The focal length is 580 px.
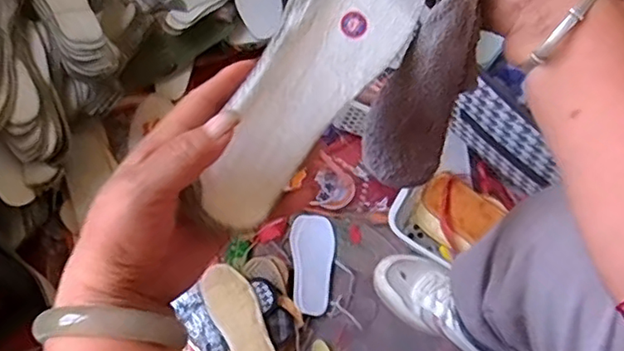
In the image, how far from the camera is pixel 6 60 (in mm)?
772

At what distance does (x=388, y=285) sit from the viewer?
2.675ft

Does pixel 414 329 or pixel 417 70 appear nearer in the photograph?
pixel 417 70

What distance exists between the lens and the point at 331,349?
0.810m

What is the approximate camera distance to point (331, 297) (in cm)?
83.9

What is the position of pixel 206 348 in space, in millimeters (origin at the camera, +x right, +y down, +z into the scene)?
(-139, 226, 774)

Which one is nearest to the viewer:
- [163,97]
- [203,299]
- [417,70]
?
[417,70]

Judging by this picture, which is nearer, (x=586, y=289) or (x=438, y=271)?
(x=586, y=289)

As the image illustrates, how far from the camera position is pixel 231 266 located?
0.821m

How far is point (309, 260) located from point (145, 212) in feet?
1.968

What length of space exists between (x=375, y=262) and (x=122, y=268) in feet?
2.013

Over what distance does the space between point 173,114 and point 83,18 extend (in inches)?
22.93

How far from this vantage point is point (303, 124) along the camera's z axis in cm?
34.5

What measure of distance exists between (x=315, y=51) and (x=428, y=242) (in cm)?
58.9

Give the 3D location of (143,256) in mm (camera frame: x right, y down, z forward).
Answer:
(-82, 39, 285)

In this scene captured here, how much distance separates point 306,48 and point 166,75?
2.143 feet

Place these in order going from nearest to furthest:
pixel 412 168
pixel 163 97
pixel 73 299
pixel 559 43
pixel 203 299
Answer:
pixel 73 299 < pixel 559 43 < pixel 412 168 < pixel 203 299 < pixel 163 97

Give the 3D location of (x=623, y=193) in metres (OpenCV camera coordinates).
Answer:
(0.172, 0.010, 0.324)

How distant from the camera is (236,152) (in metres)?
0.324

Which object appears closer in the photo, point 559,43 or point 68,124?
point 559,43

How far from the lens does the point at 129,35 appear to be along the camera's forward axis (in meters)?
0.888

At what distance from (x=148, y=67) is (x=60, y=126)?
0.194m

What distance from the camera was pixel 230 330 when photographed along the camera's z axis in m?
0.775
